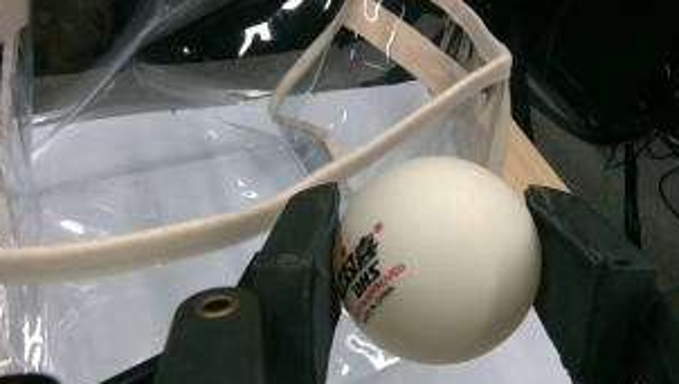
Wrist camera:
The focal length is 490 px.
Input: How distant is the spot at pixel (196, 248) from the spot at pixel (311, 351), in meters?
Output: approximately 0.049 m
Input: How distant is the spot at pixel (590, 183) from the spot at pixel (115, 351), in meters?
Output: approximately 1.392 m
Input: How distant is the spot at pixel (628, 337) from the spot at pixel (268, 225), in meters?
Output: approximately 0.067 m
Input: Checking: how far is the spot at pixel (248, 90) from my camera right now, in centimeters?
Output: approximately 41.0 cm
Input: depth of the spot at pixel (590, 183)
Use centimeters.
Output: approximately 137.8 cm
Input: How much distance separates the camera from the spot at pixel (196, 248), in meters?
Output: approximately 0.114 m
